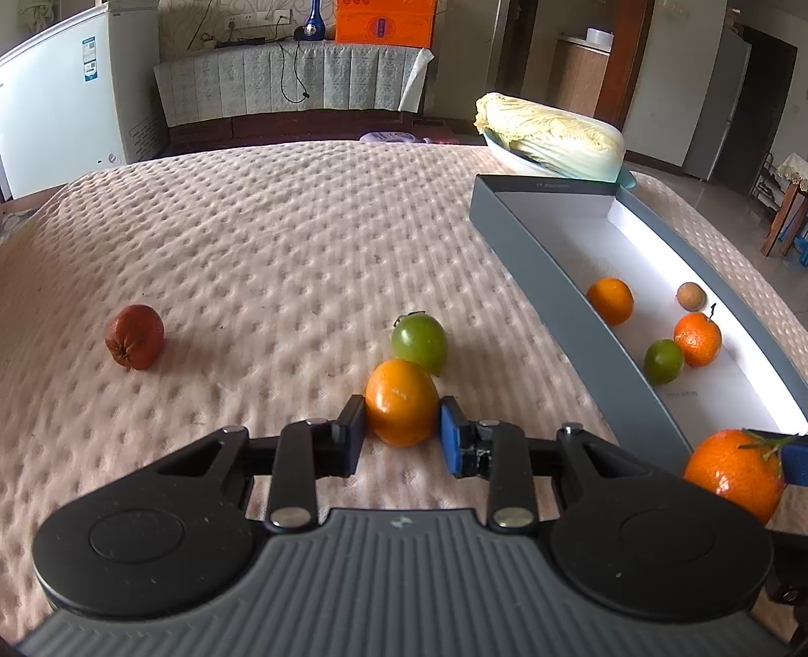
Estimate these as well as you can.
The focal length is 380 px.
Tell me the width of the smooth yellow-orange fruit at pixel <399, 393> in the real world.
A) 1.3 centimeters
B) 2.8 centimeters
B) 2.8 centimeters
If I'm looking through this camera, how far away is the quilted bed cover at pixel <279, 263>?
A) 24.2 centimeters
B) 43.6 centimeters
A) 24.2 centimeters
distance from the blue bottle at pixel <312, 28> to the quilted bed cover at pixel <279, 263>?
A) 171.8 centimeters
B) 94.6 centimeters
A) 171.8 centimeters
Please report the distance between the lens and the blue bottle at pixel <312, 28>.
A) 37.8 centimeters
B) 70.9 centimeters
C) 132.7 centimeters
C) 132.7 centimeters
please estimate depth for the smooth yellow-orange fruit at pixel <399, 393>
A) 6.4 centimeters
B) 13.8 centimeters
C) 9.4 centimeters
B) 13.8 centimeters
